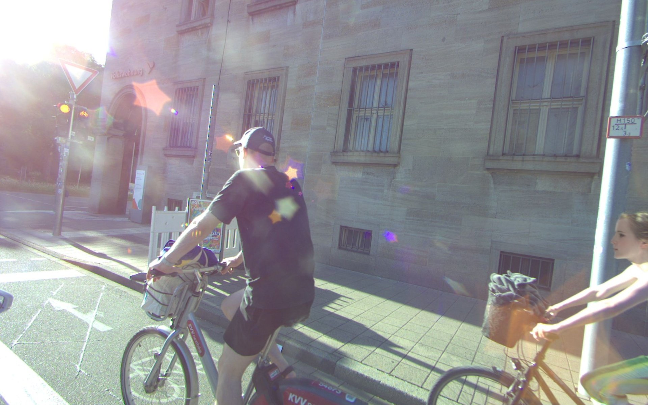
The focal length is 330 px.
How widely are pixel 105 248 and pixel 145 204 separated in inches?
163

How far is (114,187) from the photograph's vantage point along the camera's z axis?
14.0m

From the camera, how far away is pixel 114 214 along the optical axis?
555 inches

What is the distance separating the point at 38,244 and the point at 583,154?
10.9 metres

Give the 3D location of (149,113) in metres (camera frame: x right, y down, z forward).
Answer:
(-6.37, -3.43, 12.06)

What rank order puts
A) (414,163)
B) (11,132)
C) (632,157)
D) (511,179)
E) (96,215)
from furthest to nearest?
(11,132)
(96,215)
(414,163)
(511,179)
(632,157)

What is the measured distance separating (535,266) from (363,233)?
340 centimetres

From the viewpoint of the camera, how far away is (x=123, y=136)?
13996 millimetres

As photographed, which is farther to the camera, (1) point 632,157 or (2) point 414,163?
(2) point 414,163

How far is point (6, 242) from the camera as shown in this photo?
23.9ft

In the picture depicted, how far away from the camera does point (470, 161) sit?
6.39 m

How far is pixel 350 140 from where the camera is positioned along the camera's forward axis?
308 inches

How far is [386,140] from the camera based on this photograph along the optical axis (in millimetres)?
7633

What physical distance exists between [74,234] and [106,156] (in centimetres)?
588

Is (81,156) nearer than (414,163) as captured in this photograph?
No

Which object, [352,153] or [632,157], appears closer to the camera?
[632,157]

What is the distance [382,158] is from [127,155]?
12339mm

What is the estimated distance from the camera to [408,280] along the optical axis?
6.85m

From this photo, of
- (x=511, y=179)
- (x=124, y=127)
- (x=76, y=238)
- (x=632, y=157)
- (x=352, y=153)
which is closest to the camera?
(x=632, y=157)

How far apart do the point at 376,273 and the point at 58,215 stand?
1218 cm

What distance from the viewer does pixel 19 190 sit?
65.0ft

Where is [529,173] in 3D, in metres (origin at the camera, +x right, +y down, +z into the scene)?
(3.55, -0.64, 5.81)

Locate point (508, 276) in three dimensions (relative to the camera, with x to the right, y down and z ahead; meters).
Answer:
(3.34, 1.15, 6.08)
